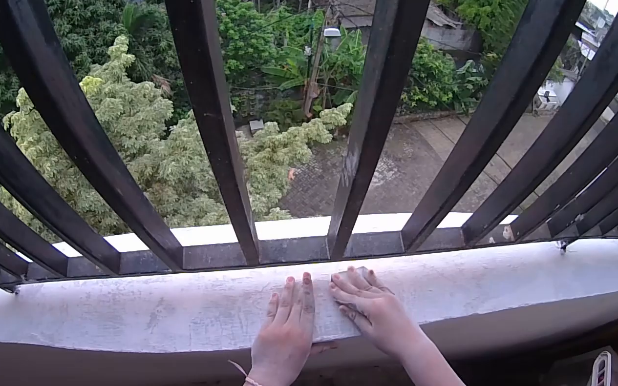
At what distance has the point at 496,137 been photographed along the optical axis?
0.703ft

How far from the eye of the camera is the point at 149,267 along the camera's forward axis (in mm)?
386

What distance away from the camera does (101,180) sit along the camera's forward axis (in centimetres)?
20.6

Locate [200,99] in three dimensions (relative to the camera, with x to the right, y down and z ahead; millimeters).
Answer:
(-64, -56, 164)

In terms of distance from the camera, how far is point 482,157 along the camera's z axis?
0.790 feet

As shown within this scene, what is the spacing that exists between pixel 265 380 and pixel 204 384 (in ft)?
5.828

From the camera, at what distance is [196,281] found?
17.82 inches

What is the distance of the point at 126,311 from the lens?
40.6 centimetres

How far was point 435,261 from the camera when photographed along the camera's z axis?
0.492 m

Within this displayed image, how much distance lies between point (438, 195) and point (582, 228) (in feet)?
1.559

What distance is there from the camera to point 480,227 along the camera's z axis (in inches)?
15.42

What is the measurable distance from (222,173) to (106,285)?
40.5 cm

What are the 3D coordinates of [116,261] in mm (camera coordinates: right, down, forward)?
(-292, 98, 377)

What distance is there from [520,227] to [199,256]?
0.529 metres

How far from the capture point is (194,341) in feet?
1.280

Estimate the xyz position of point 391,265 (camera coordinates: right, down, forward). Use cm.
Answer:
(13.9, 12.1, 48.2)
